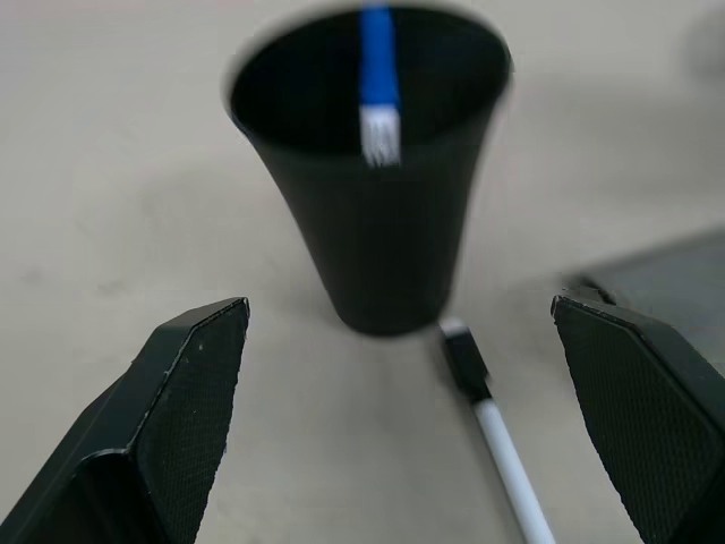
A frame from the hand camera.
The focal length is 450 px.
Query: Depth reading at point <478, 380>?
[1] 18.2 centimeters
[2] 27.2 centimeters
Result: [1] 18.2 centimeters
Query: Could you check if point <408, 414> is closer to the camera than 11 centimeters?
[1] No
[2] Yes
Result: [1] No
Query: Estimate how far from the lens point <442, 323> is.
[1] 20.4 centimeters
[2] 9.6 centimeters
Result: [1] 20.4 centimeters
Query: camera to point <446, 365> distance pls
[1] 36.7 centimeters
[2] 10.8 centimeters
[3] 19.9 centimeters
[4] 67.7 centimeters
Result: [3] 19.9 centimeters
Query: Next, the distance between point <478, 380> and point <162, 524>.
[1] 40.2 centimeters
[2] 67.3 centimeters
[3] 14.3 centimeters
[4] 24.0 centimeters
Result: [3] 14.3 centimeters
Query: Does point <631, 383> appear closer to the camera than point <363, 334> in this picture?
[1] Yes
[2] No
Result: [1] Yes
